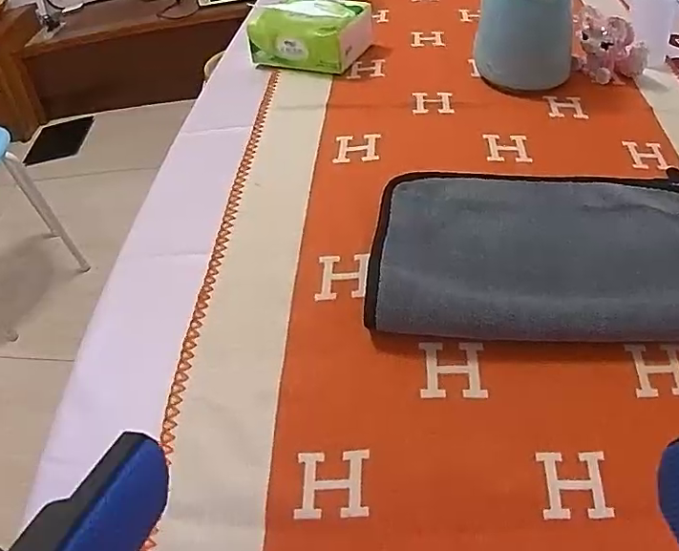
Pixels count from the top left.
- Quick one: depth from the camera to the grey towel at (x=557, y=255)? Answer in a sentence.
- Along the camera's viewing axis, the grey towel at (x=557, y=255) is 441 mm out.
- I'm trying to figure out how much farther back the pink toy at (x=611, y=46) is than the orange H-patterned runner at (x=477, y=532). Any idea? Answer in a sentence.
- Compared with the orange H-patterned runner at (x=477, y=532), the pink toy at (x=611, y=46) is farther from the lens by 295 mm.
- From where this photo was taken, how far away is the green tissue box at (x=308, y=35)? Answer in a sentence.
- The z-distance from the camera to the green tissue box at (x=308, y=35) is 675 mm.
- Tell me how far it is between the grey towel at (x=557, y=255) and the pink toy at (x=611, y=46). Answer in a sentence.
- As the crow flies, the grey towel at (x=557, y=255) to the pink toy at (x=611, y=46) is 345 mm.
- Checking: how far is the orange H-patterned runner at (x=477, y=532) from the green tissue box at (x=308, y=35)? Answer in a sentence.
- The orange H-patterned runner at (x=477, y=532) and the green tissue box at (x=308, y=35) sit about 582 mm from each other.
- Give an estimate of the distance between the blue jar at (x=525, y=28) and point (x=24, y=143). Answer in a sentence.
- The straight-line distance between the blue jar at (x=525, y=28) and point (x=24, y=143) is 2288 mm.
